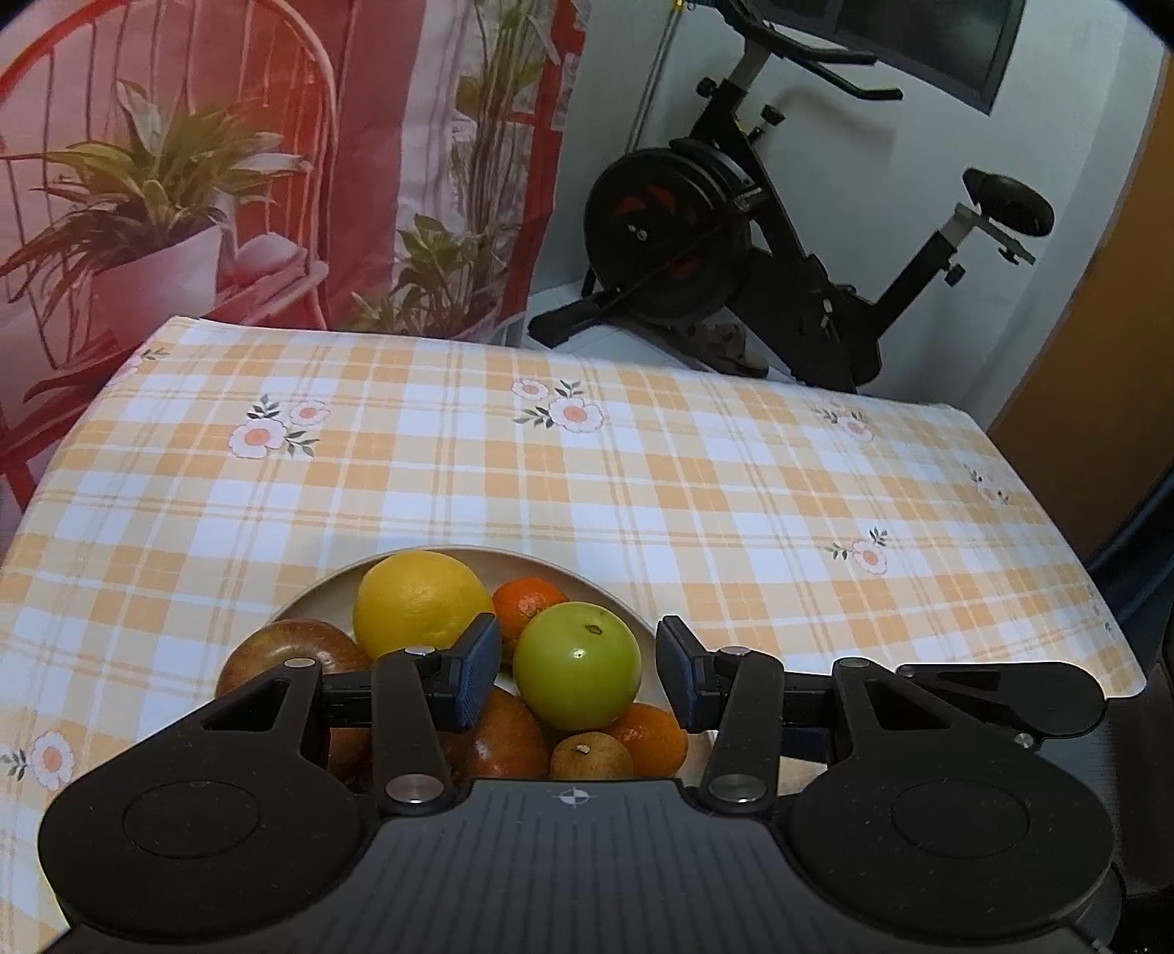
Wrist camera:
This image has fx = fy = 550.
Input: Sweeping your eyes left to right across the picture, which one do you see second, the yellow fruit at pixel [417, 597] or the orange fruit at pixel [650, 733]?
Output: the orange fruit
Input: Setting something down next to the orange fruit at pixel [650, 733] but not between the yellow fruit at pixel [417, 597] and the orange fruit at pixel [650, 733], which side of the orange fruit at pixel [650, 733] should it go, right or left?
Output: right
